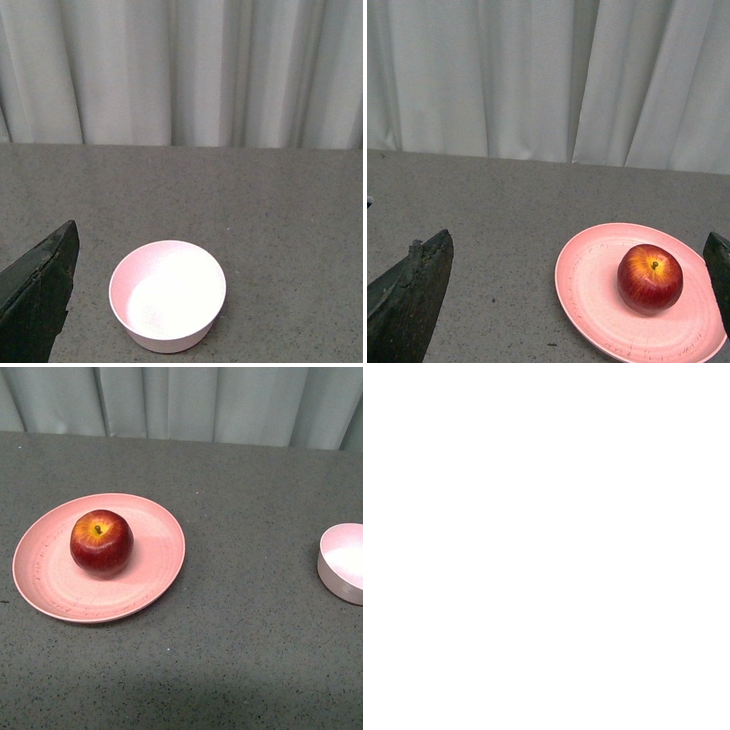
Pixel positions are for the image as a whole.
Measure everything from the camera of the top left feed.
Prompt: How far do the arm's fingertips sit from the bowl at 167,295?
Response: 35.1 cm.

